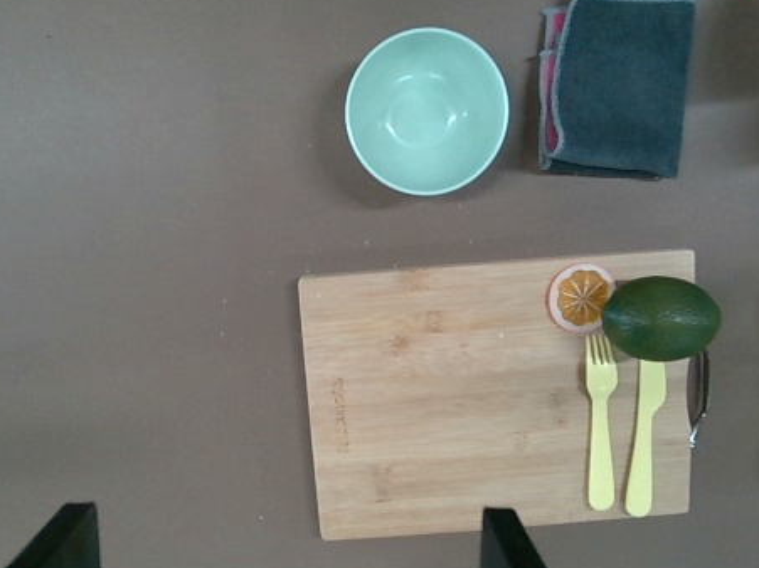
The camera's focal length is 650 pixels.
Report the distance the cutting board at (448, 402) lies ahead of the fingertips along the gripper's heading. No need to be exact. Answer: 0.39 metres
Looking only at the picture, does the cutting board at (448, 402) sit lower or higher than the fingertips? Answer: higher
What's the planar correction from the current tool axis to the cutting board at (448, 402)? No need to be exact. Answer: right 0.11 metres; down 0.09 metres
